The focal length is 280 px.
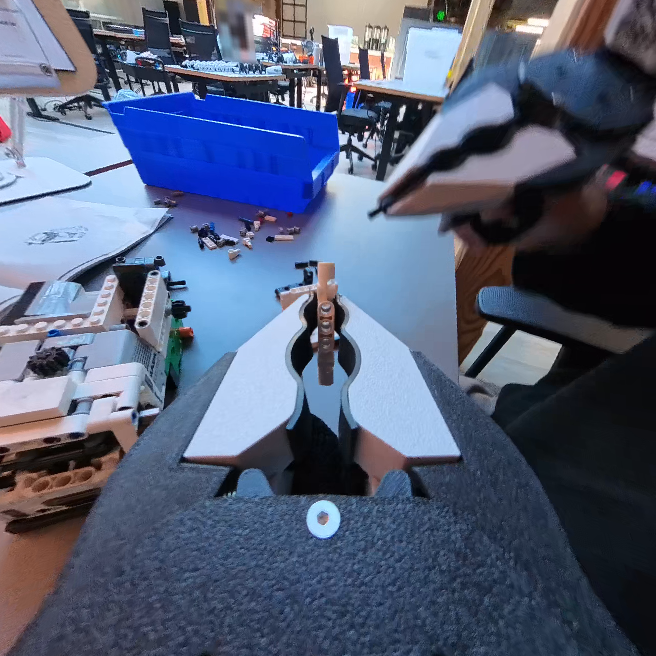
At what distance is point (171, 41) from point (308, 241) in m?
5.666

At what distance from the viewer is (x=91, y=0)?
4574 mm

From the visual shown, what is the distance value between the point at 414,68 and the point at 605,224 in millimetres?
4121

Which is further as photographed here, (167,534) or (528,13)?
(528,13)

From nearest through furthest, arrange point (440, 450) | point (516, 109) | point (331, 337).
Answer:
point (440, 450) < point (331, 337) < point (516, 109)

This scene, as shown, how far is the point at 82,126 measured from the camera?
318.4 centimetres

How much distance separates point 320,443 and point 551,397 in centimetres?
21.7

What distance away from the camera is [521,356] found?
4.282ft

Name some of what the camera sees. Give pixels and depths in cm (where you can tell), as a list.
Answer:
- tan lego beam (326,333): 12.5 cm
- table (390,284): 31.6 cm
- large white lego vehicle (74,369): 12.9 cm
- small white sub-assembly (294,292)
- blue bin (227,149): 37.2 cm
- chair armrest (554,316): 36.7 cm

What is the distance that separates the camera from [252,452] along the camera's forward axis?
6.5 cm

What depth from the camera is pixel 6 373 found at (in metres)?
0.123

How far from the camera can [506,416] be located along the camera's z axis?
1.024 ft

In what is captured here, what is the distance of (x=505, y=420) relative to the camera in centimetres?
30.9

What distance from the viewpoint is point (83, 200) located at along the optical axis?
38.4cm

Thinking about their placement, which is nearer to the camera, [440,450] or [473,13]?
[440,450]

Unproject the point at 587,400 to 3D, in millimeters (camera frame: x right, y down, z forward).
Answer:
(198, 55, 210)

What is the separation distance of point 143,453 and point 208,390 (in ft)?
0.071

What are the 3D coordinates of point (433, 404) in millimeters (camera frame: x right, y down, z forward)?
(30, 21, 78)
